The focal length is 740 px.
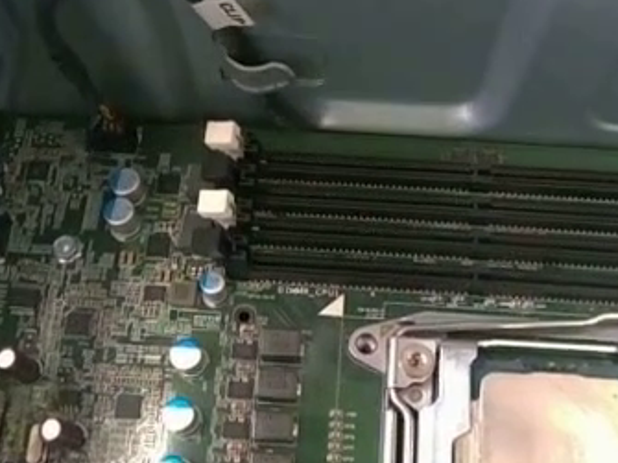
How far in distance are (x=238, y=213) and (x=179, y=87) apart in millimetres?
41

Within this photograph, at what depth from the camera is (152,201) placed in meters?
0.205

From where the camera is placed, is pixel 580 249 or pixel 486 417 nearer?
pixel 486 417

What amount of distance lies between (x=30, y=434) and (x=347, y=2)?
0.127 m

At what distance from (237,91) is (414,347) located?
8.4 cm

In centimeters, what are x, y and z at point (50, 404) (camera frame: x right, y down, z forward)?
(-6.5, 4.4, 18.2)

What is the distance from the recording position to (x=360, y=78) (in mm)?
200

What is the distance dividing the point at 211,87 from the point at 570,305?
11.2 centimetres

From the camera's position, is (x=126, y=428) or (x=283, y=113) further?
(x=283, y=113)

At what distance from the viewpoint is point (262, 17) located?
7.12 inches

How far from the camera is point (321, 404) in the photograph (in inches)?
7.08

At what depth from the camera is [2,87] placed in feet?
0.592

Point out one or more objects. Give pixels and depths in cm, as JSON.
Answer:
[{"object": "cpu cover", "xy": [554, 342], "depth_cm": 18.0}]

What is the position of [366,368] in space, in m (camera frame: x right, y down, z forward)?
(0.015, 0.035, 0.184)

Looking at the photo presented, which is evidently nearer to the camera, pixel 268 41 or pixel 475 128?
pixel 268 41

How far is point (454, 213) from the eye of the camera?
0.197 meters

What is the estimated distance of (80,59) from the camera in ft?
0.632

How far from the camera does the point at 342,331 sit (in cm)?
18.8
